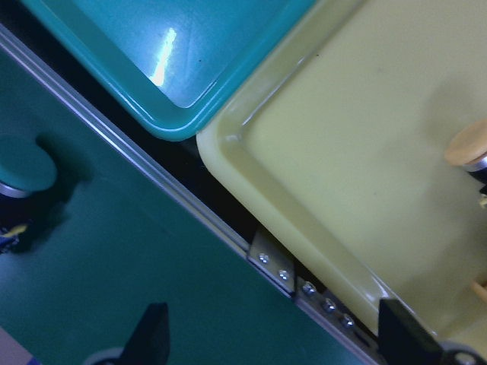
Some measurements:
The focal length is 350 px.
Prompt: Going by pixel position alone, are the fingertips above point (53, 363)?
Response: Yes

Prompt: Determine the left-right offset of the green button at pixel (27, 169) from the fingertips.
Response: Left: 13.8 cm

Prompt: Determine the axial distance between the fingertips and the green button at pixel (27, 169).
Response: 5.0 cm

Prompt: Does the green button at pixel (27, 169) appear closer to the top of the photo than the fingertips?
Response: Yes

